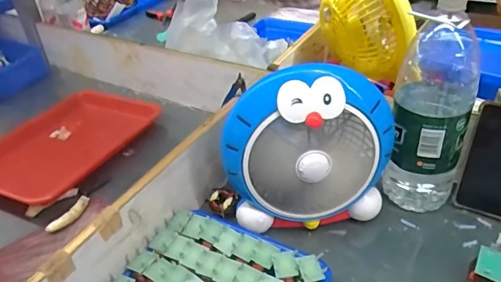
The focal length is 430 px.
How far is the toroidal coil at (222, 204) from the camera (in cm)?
69.8
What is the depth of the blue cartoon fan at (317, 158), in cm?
60.1
